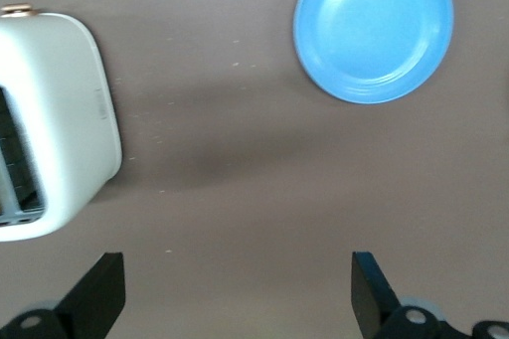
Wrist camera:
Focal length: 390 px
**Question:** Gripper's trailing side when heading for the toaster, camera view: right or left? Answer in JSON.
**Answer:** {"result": "right"}

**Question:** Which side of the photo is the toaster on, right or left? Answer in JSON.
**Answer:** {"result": "left"}

